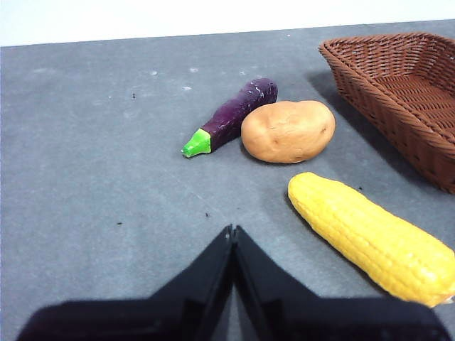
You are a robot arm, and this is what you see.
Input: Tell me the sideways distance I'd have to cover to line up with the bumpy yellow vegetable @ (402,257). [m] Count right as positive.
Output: +0.104
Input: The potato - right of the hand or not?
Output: yep
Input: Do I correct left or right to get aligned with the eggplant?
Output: left
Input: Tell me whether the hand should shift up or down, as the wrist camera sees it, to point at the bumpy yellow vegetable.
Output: down
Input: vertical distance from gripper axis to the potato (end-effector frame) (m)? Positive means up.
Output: +0.001
